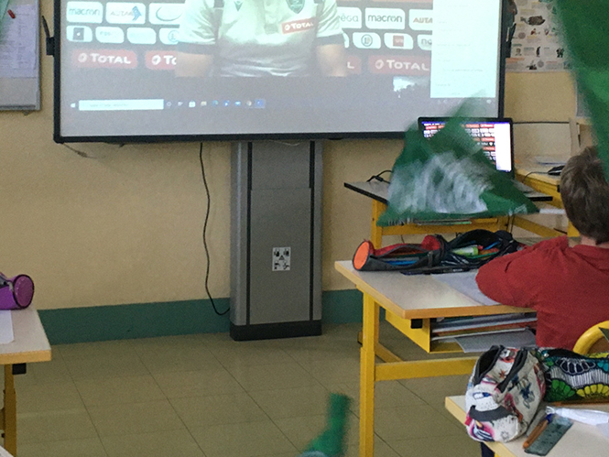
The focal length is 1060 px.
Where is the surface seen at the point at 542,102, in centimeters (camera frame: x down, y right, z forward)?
(-63, 118, 529)

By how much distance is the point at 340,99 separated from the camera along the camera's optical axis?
4.72 meters

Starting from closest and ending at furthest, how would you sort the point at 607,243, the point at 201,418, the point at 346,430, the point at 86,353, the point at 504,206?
the point at 346,430 < the point at 504,206 < the point at 607,243 < the point at 201,418 < the point at 86,353

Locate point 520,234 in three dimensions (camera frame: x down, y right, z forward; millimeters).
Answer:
(28, 1037, 5150)

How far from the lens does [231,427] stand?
3.72 m

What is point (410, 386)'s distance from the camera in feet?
13.7

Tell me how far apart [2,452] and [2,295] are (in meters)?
1.28

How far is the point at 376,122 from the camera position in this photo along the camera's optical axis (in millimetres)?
4805

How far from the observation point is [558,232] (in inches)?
176

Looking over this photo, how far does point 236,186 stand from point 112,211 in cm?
57

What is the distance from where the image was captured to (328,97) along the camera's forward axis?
4.70 m

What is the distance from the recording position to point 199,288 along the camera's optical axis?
4881 mm

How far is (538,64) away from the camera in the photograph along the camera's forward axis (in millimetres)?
5225

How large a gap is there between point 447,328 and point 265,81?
2.18 m

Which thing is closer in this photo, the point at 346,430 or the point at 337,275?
the point at 346,430

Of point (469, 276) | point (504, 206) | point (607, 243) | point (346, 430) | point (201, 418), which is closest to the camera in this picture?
point (346, 430)

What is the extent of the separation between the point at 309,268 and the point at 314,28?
1086 mm

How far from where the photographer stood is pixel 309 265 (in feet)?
15.9

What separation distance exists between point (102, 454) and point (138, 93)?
63.8 inches

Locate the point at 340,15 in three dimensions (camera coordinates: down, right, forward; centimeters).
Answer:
(-95, 16, 467)

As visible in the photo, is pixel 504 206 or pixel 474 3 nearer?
pixel 504 206

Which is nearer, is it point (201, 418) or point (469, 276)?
point (469, 276)

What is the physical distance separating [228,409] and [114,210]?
4.02 feet
